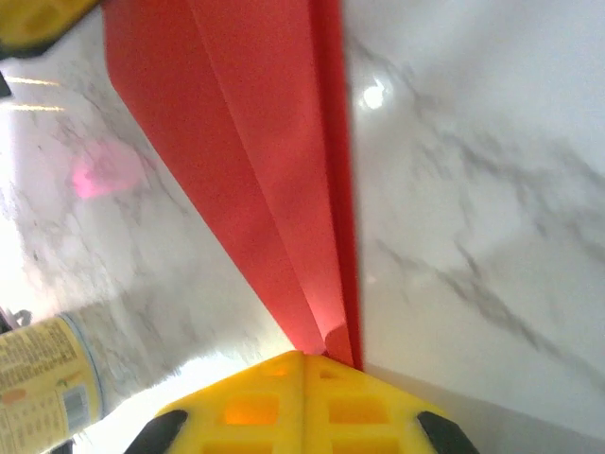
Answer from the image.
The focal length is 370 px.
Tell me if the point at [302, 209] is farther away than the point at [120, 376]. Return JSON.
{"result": false}
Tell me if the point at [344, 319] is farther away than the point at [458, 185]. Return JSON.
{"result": true}
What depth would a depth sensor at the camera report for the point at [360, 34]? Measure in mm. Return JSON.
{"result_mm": 67}
